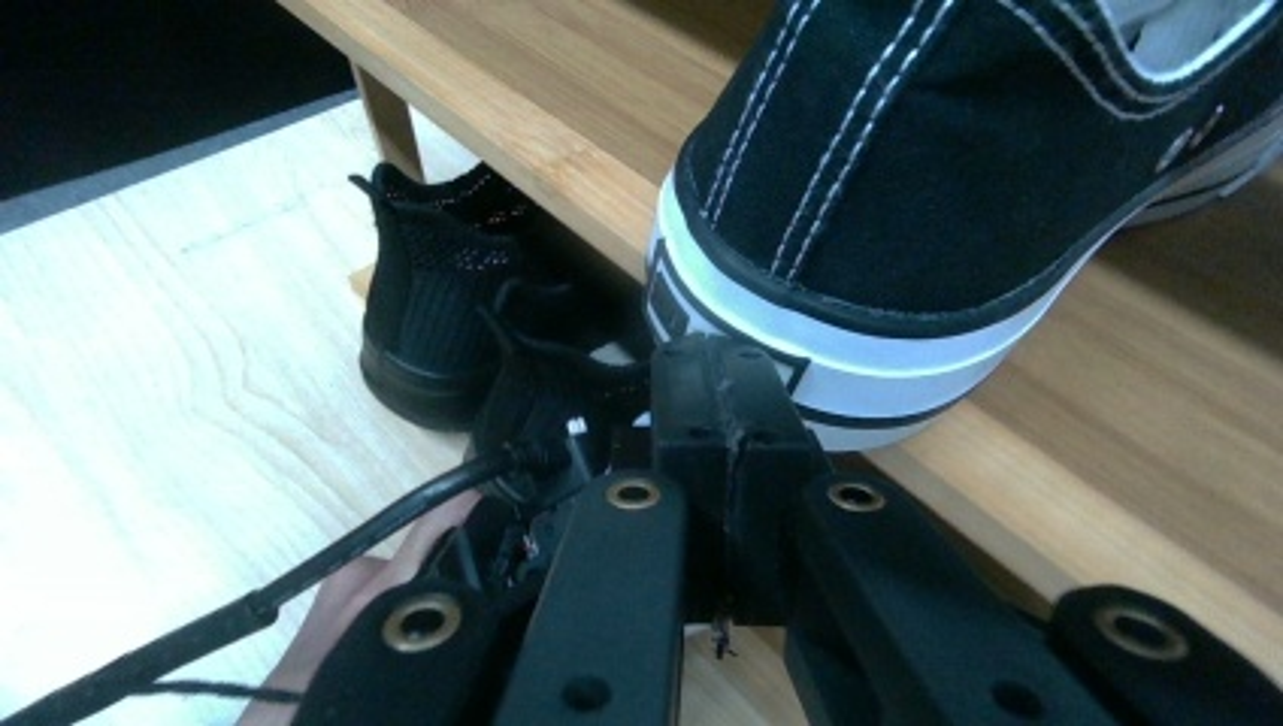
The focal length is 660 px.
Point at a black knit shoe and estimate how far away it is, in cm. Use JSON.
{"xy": [455, 222], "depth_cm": 25.0}
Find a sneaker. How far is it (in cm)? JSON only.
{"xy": [936, 140], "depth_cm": 9.3}
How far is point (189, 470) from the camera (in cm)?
31.0
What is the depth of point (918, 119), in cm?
9.2
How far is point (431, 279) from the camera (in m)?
0.26
